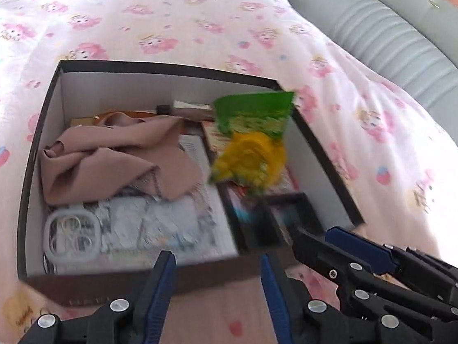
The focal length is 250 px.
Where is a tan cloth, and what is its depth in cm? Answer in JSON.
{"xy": [119, 160], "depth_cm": 21.6}
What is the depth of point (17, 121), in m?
0.25
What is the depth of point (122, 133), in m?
0.23
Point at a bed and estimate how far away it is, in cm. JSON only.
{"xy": [177, 17], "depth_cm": 48.0}
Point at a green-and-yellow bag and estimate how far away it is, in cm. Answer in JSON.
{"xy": [252, 140], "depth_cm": 27.0}
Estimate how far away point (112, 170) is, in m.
0.21
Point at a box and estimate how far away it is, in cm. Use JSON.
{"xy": [42, 189], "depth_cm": 17.9}
